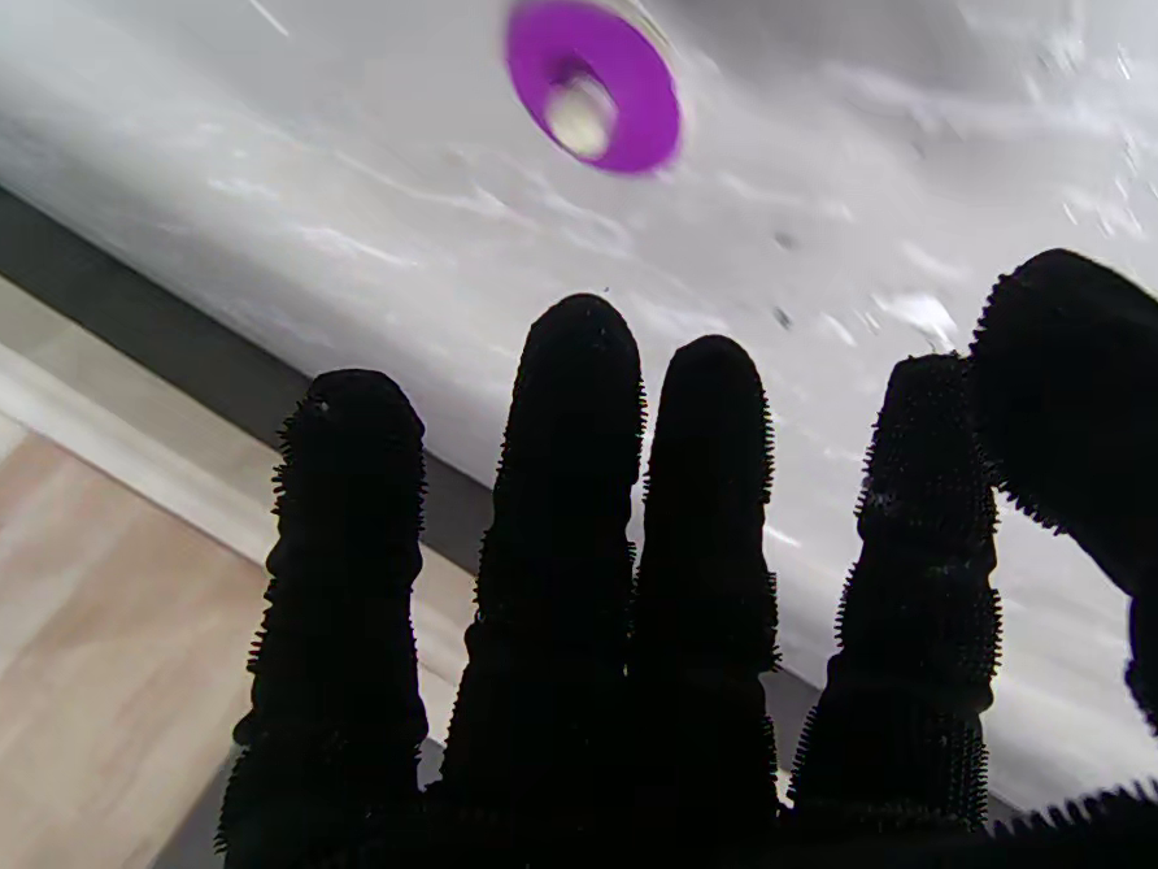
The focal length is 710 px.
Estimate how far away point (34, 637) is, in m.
0.388
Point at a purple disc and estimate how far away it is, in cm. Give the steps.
Pixel: (569, 42)
Edges: (509, 23), (678, 142)
Size in pixels = √((678 − 509)² + (142 − 23)²) = 207 px
True size ≈ 4.2 cm
Depth = focal length × true size ÷ size in pixels = 710 × 4.2 ÷ 207 = 14.4 cm
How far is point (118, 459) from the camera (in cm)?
42.4
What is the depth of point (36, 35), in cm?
24.7
